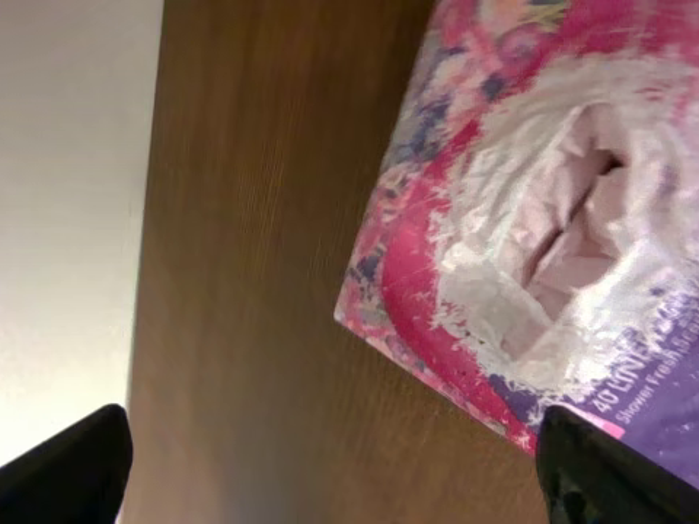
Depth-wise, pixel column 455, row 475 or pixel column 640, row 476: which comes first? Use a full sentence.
Measured from the camera, the closer of pixel column 455, row 475 and pixel column 640, row 476 is pixel column 640, row 476.
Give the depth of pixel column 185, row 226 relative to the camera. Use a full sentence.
The range from the camera to pixel column 185, row 226 is 33.7cm.
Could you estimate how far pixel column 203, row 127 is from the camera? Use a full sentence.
Measured from the camera, pixel column 203, row 127 is 31.1cm away.
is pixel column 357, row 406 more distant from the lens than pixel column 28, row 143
No.
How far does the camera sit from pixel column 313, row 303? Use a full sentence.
The distance from the camera to pixel column 313, row 303 is 26.5cm.
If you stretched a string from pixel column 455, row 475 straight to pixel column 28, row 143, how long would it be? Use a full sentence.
The real-world distance between pixel column 455, row 475 and pixel column 28, row 143 is approximately 32.0cm.
